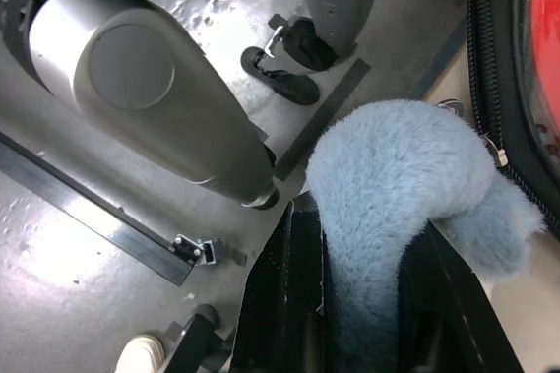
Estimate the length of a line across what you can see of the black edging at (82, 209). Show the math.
Physical span ≈ 6.5 cm
Edge pixels: (75, 220), (93, 193)
Span in the image = √((93 - 75)² + (220 - 193)²) = 32 px
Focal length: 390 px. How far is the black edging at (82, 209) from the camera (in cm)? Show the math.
Distance from the camera = focal length × physical span / span in the image = 390 × 6.5 / 32 = 79.2 cm
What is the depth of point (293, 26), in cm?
57.7
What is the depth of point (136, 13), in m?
0.228
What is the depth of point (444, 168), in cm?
7.6
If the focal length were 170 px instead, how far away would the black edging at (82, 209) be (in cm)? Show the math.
Distance from the camera = focal length × physical span / span in the image = 170 × 6.5 / 32 = 34.5 cm
